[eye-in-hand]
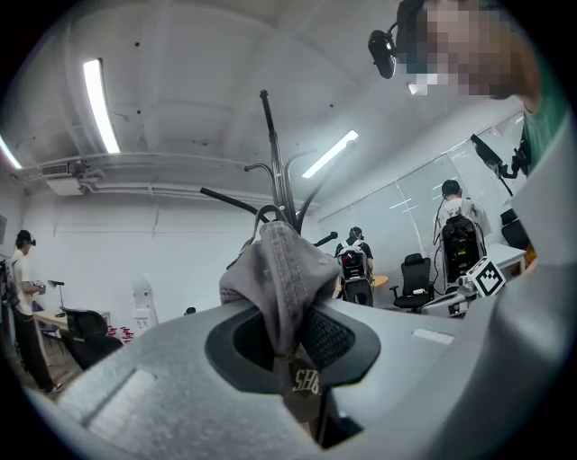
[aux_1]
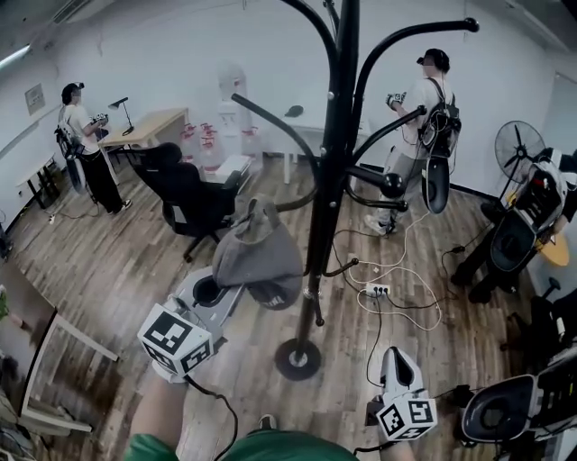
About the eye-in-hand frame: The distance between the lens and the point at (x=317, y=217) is 4.1 meters.
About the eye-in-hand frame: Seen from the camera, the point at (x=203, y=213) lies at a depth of 2.6 meters.
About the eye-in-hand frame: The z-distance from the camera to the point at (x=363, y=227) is 2.8 meters.
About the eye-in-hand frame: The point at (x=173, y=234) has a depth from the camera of 2.1 meters.
